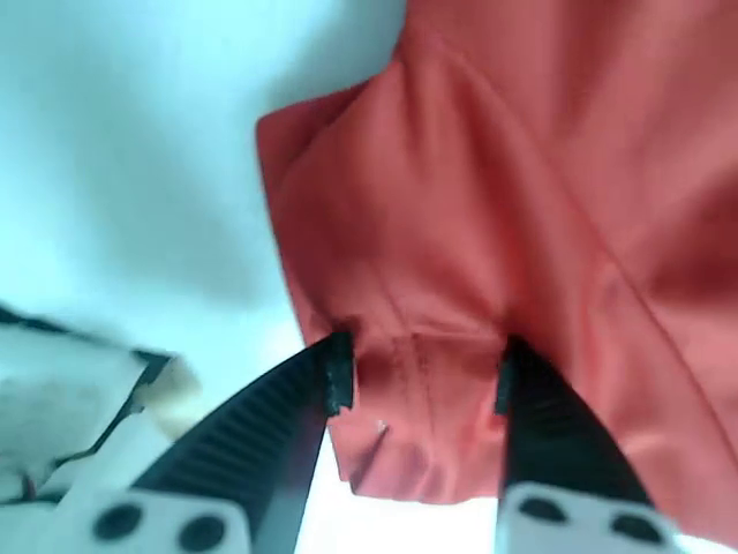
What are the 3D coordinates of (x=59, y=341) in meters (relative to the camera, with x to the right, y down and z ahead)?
(-0.087, 0.017, 0.142)

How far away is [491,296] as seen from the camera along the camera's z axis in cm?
12.2

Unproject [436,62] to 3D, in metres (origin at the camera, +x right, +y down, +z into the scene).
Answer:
(0.010, -0.041, 0.099)

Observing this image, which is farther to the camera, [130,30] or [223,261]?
[223,261]

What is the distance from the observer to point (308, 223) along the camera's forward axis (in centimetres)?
11.8

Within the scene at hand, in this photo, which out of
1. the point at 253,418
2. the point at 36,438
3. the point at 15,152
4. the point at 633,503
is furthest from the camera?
the point at 36,438

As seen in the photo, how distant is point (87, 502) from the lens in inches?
2.94

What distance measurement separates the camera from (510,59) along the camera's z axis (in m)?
0.096

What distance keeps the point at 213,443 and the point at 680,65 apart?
10.9 cm

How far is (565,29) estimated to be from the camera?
9.5cm

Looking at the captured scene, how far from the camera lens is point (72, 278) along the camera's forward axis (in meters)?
0.139

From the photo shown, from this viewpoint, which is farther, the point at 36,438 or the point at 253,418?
the point at 36,438

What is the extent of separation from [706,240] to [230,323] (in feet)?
0.377

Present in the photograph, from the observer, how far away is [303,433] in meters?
0.103

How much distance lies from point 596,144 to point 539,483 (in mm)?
64

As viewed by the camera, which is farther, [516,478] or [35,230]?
[35,230]

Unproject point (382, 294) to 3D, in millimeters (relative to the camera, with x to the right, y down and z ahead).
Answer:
(0, 4, 123)

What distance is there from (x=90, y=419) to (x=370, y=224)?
9.7 centimetres

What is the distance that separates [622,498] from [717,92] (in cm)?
7.5

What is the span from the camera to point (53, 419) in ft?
0.471

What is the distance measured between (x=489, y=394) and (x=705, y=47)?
8.7 centimetres

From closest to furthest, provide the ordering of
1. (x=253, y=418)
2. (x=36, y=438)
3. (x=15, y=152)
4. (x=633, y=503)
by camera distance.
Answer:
(x=633, y=503) → (x=253, y=418) → (x=15, y=152) → (x=36, y=438)

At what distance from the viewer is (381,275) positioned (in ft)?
0.395
